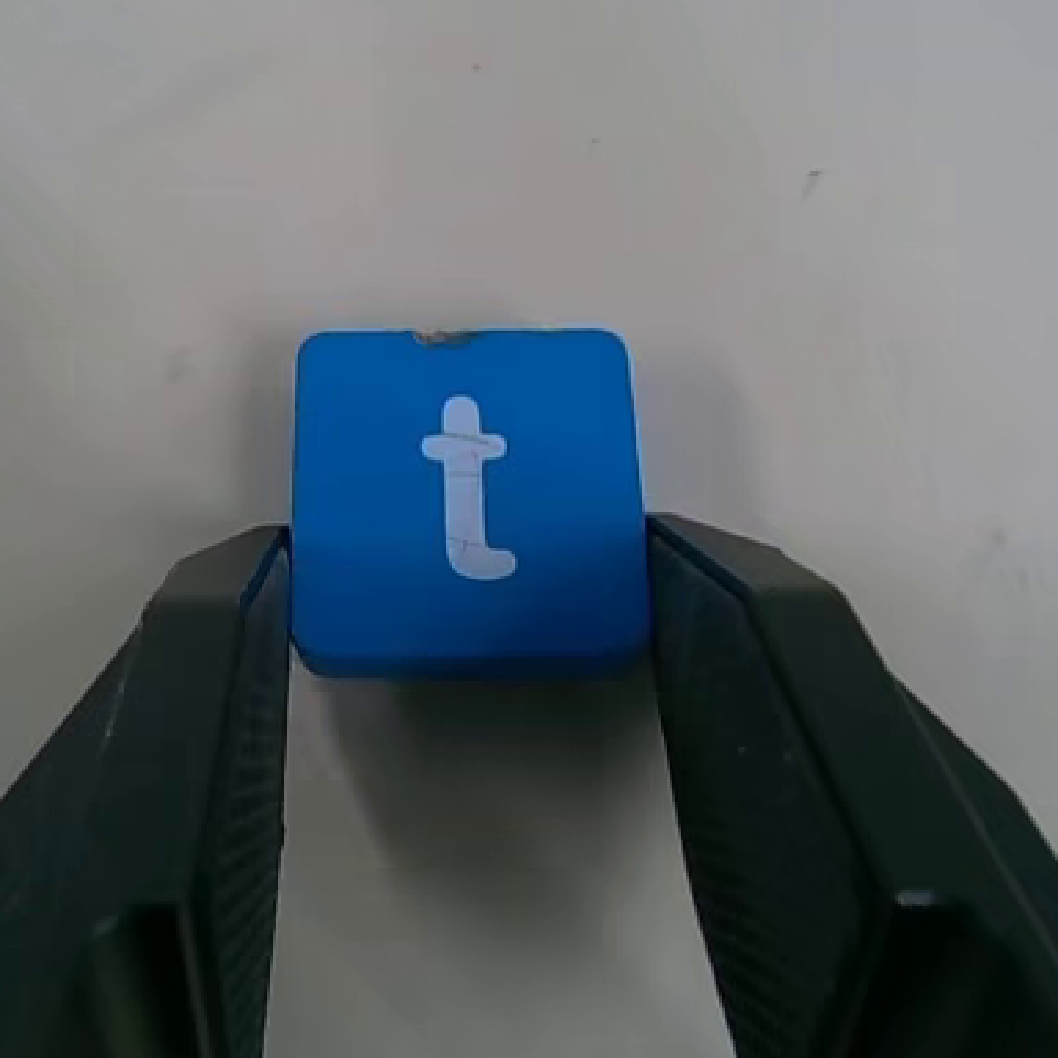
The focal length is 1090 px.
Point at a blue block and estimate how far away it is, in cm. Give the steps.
Location: (467, 464)
Edge pixels: (293, 504), (640, 504)
Apparent size = 640 - 293 = 347 px
True size ~ 3.1 cm
Depth = focal length * true size / apparent size = 1090 * 3.1 / 347 = 9.7 cm
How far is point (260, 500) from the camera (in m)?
0.12
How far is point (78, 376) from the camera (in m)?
0.13
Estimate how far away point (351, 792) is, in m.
0.11
